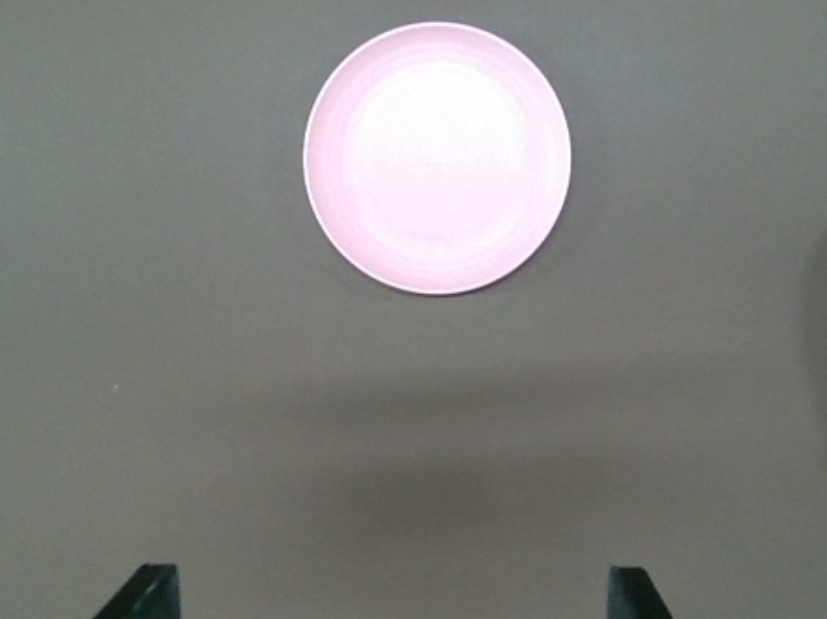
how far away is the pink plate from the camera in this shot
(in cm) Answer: 54.0cm.
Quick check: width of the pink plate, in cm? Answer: 19.3cm.
